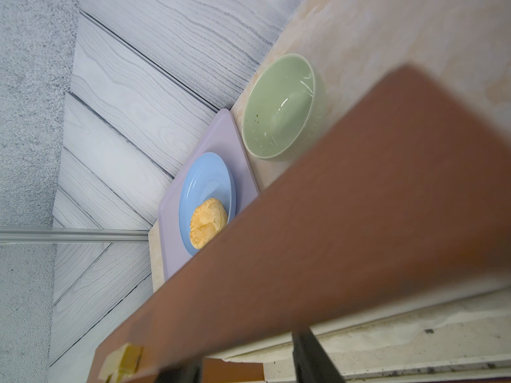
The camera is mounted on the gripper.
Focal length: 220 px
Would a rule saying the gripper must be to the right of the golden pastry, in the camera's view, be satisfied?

yes

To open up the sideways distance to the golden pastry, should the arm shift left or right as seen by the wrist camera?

right

